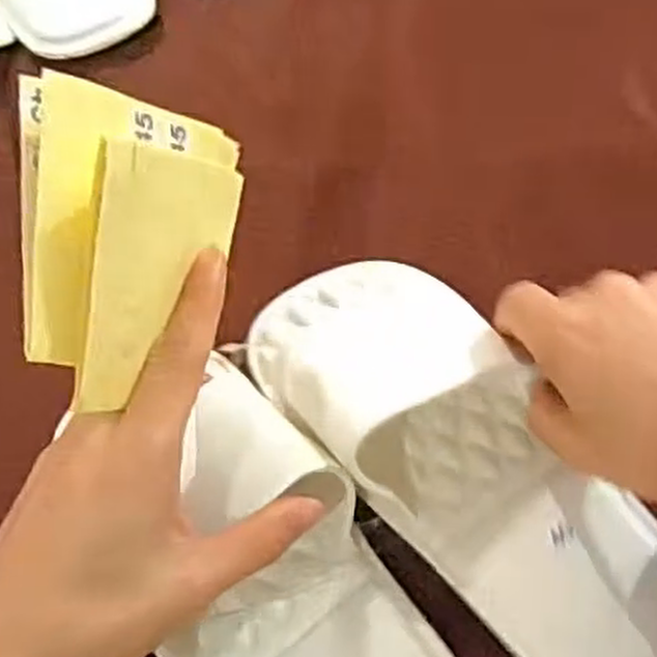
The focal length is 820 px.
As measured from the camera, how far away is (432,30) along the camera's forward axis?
522 millimetres

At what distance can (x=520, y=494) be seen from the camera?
324 mm

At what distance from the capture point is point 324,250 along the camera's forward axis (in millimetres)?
439

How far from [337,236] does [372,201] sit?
0.032 metres

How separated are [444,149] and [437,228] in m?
0.060

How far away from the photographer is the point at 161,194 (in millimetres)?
290

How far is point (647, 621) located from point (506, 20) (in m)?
0.373

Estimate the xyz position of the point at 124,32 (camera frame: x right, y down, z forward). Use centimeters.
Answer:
(-11.3, -16.6, 53.8)

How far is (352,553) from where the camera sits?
0.326 metres

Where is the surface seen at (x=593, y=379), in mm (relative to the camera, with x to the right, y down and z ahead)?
(91, 18, 273)

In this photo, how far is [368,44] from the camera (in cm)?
52.1

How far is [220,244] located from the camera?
329 millimetres

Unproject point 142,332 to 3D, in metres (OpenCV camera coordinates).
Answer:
(-0.061, 0.004, 0.293)

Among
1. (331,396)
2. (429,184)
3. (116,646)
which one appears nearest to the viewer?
(116,646)

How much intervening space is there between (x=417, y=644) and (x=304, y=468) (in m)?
0.080

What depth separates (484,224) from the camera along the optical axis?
17.47 inches

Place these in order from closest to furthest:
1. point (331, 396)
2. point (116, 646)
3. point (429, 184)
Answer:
point (116, 646)
point (331, 396)
point (429, 184)

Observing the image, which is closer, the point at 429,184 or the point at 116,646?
the point at 116,646

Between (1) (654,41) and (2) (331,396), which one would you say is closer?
(2) (331,396)

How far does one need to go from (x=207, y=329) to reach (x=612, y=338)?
0.466 feet

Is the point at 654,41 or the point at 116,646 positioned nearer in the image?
the point at 116,646

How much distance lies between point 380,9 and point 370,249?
0.176 m

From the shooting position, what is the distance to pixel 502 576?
0.306m
